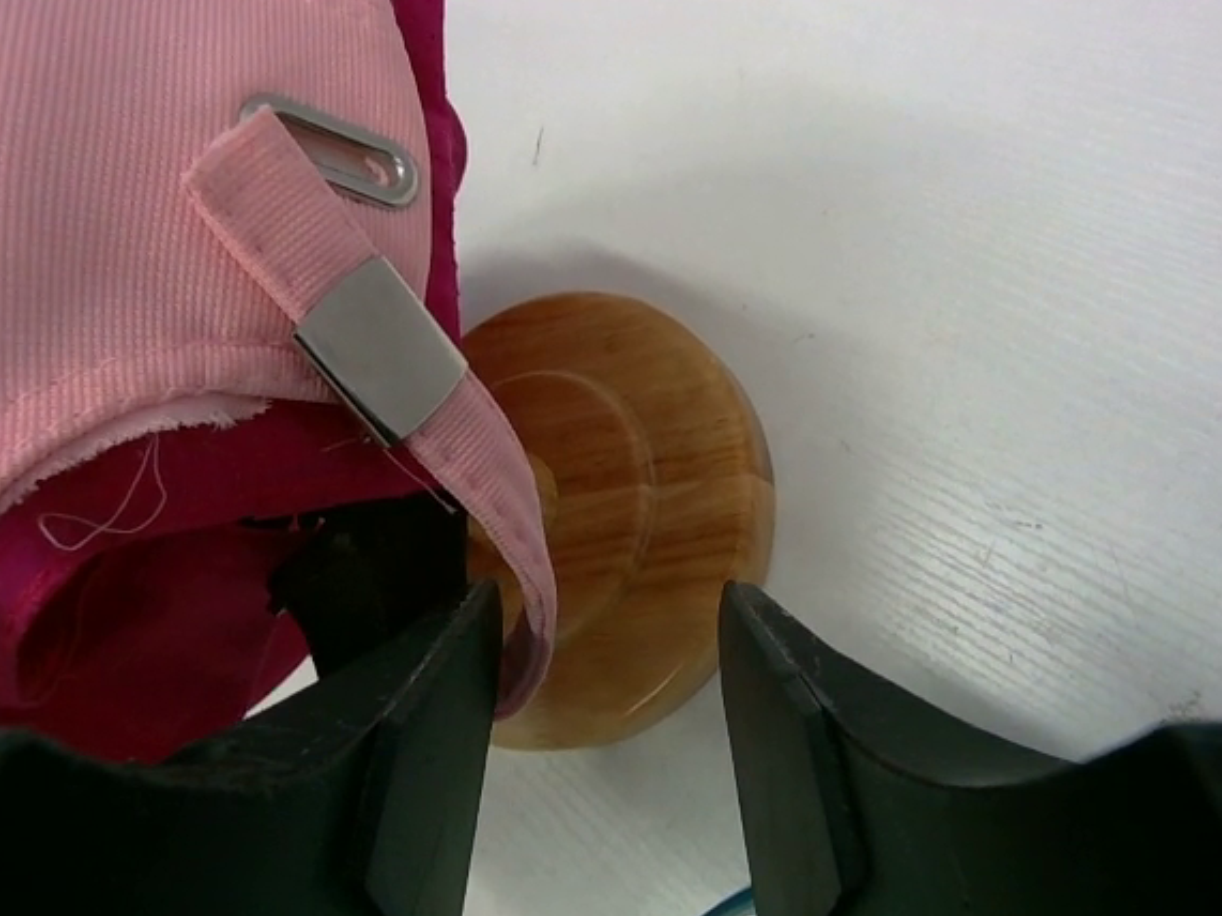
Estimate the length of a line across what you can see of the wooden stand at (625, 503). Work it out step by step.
Physical size ≈ 13.9 cm
Edges: (610, 297), (643, 728)
Size in pixels = √((643 − 610)² + (728 − 297)²) = 432 px
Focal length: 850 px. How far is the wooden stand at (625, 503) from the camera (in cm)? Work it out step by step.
Depth = focal length × physical size / size in pixels = 850 × 13.9 / 432 = 27.3 cm
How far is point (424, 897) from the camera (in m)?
0.09
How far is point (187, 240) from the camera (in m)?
0.10
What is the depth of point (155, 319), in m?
0.10
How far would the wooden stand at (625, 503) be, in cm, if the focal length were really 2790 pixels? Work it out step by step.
Depth = focal length × physical size / size in pixels = 2790 × 13.9 / 432 = 89.8 cm
